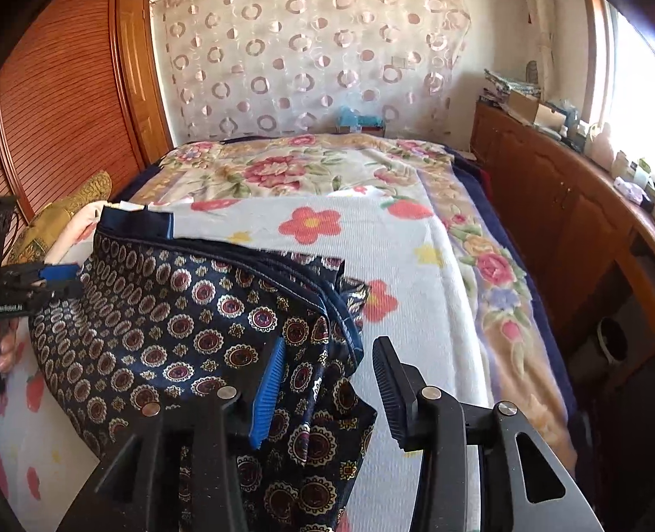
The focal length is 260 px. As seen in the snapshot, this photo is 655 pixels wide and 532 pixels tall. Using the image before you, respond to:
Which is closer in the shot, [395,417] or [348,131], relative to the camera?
[395,417]

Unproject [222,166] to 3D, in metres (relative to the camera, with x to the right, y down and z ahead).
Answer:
(-0.451, -0.432, 1.035)

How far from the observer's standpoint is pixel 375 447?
0.393 ft

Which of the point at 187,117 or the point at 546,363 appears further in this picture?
the point at 187,117

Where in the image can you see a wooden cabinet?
[556,210]

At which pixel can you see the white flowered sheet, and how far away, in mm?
[398, 260], 208 mm

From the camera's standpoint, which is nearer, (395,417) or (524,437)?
(524,437)

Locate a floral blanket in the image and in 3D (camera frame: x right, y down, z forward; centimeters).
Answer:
[287, 167], at (-14.9, -37.2, 95.5)

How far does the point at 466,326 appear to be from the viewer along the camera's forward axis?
0.162 m

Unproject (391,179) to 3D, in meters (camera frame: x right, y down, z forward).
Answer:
(0.214, -0.293, 0.858)

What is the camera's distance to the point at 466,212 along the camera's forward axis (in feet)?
2.318

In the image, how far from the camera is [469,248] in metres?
0.591

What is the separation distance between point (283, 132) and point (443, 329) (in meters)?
1.952

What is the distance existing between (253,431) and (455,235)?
0.675 meters

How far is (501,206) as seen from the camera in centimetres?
131.6

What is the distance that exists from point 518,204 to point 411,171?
75.4 cm

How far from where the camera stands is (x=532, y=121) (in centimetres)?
91.1

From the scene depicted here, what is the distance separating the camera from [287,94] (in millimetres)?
1567

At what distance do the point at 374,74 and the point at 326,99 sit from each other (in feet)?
1.238

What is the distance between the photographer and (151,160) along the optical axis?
42.74 inches
